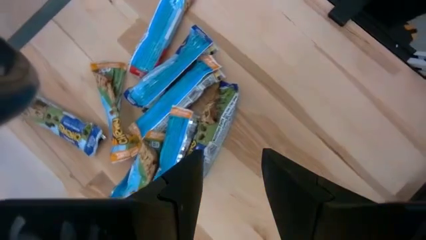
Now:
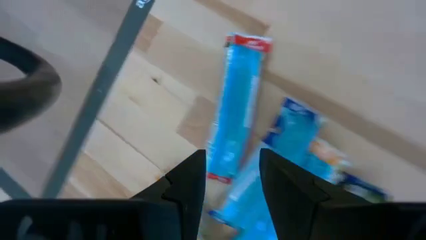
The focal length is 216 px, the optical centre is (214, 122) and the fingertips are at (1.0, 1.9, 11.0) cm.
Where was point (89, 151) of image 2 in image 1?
[35, 42]
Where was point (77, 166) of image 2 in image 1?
[23, 53]
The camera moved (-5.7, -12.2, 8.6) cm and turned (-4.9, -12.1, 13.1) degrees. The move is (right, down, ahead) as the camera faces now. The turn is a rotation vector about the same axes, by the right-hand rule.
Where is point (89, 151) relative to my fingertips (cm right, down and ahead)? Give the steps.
Match in image 1: (35, 42)
Lens distortion: small
Corrected for the turn = (35, 42) rotated by (4.9, 12.1, -13.1) degrees = (85, 67)
Disparity in y = 67 − 151 = -84 px
Pixels from centre = 67 − 122 = -55 px
Depth = (focal length × move down − pixels from centre × move ahead) / disparity = (216 × (-12.2) − (-55) × 8.6) / (-84) = (-2635.2 − (-473)) / (-84) = -2162.2 / (-84) = 25.7 cm
Right of the camera ≈ -15.0 cm
Down from the camera ≈ 3.5 cm
From the fingertips = (right, down, depth) − fingertips = (-15.0, 3.5, 25.7) − (1.0, 1.9, 11.0) = (-16.0, 1.6, 14.7) cm
Between the fingers? no
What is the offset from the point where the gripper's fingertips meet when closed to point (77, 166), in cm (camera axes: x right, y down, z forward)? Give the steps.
Match in image 1: (23, 53)
Lens distortion: small
Corrected for the turn = (23, 53) rotated by (4.9, 12.1, -13.1) degrees = (79, 79)
Disparity in y = 79 − 166 = -87 px
Pixels from centre = 79 − 122 = -43 px
Depth = (focal length × move down − pixels from centre × move ahead) / disparity = (216 × (-12.2) − (-43) × 8.6) / (-87) = (-2635.2 − (-369.8)) / (-87) = -2265.4 / (-87) = 26.0 cm
Right of the camera ≈ -16.6 cm
Down from the camera ≈ 5.4 cm
From the fingertips = (right, down, depth) − fingertips = (-16.6, 5.4, 26.0) − (1.0, 1.9, 11.0) = (-17.6, 3.5, 15.0) cm
Between the fingers? no
